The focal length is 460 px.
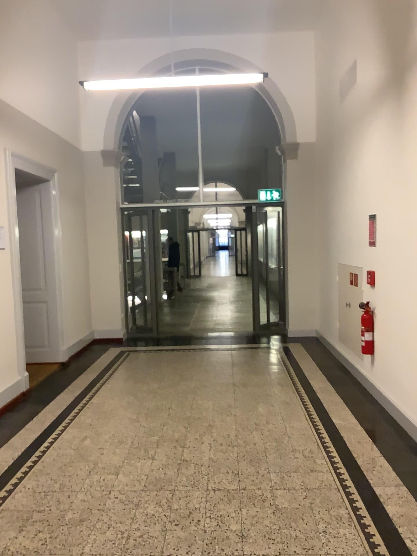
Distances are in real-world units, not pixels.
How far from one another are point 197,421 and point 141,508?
1.27 meters

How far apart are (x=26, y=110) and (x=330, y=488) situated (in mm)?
4427

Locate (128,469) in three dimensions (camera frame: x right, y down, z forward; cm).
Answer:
(-53, 133, 312)

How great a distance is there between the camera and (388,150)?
3.97 metres

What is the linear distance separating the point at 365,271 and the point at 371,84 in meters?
1.73

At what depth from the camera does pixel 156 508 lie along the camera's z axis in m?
2.67

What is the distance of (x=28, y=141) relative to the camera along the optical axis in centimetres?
488

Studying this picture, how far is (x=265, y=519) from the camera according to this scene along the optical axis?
8.32 feet

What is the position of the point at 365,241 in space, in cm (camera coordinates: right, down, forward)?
(154, -30, 455)

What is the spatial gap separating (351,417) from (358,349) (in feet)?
3.36

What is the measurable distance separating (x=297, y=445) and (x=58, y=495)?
167 cm

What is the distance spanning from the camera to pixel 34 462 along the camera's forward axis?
3.24 meters

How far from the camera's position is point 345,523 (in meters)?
2.47

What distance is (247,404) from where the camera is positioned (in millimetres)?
4297

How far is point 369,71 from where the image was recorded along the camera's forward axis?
4.18 metres

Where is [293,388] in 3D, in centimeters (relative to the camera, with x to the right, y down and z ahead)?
(86, 118, 468)

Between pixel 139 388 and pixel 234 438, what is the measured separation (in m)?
1.56

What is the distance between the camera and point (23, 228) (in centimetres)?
497
